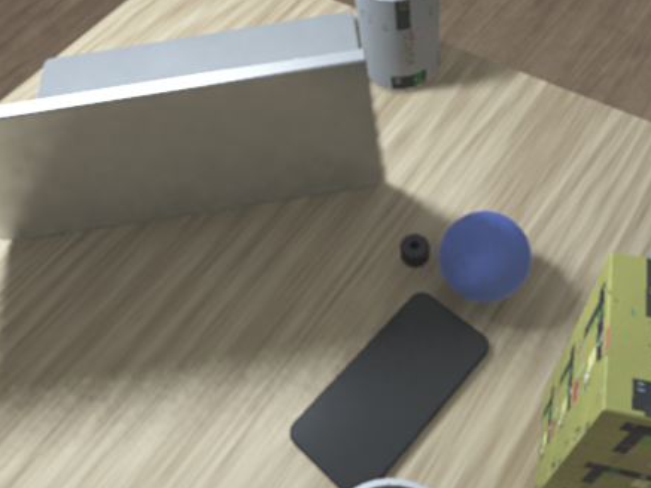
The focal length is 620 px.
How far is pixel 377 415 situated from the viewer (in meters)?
0.426

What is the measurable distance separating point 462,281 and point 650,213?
18.0 cm

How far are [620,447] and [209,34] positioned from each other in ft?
1.830

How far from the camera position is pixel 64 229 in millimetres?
548

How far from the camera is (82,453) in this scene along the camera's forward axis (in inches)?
17.95

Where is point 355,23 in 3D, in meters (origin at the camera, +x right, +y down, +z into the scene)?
(0.031, -0.228, 0.632)

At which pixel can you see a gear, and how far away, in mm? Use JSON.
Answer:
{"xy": [414, 250], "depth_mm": 476}

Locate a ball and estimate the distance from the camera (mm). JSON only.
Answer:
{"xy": [484, 256], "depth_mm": 414}

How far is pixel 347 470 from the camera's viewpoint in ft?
1.348

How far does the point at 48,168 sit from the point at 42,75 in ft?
0.948

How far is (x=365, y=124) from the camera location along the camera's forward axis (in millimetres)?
409

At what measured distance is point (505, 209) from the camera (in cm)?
50.3

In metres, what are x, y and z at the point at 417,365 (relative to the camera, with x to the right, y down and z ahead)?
(0.066, 0.086, 0.439)

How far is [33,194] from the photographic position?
461 mm

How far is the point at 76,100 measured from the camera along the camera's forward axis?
0.346m
